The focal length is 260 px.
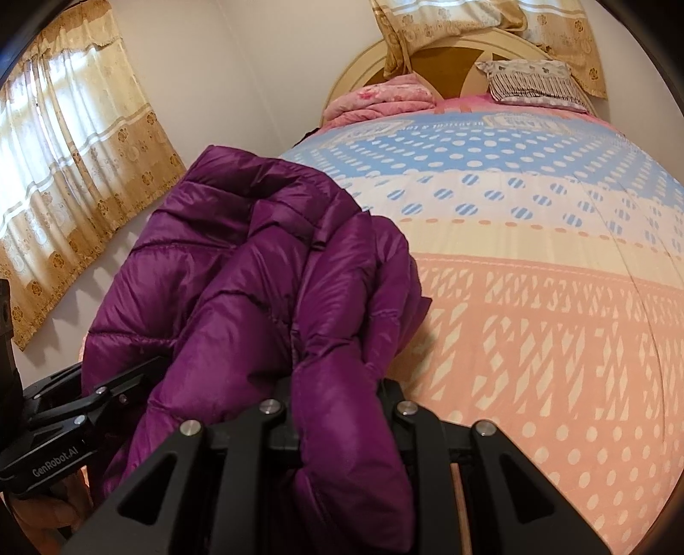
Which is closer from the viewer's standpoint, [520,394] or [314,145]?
[520,394]

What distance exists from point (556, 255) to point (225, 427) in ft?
0.946

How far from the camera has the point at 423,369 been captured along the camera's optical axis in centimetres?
16.8

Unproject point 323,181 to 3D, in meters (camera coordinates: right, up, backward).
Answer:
(-0.006, 0.062, -0.138)

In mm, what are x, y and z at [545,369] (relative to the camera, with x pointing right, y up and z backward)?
(142, -53, -127)

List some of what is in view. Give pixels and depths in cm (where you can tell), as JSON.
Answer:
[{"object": "headboard", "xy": [453, 60]}, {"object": "jacket", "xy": [257, 278], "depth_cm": 10.9}]

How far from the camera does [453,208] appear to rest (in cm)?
29.7

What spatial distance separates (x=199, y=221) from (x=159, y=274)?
0.038 m

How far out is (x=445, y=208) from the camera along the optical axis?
0.303 m

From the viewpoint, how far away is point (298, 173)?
0.450ft

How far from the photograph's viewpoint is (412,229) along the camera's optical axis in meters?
0.294

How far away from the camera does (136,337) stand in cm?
10.8

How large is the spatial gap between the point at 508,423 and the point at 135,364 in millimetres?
216

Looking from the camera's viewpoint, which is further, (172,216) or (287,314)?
(172,216)

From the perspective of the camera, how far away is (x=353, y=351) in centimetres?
8.5

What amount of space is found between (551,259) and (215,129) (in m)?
2.075

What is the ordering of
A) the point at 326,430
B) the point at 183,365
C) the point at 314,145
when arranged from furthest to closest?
the point at 314,145 > the point at 183,365 > the point at 326,430

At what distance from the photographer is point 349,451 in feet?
0.176
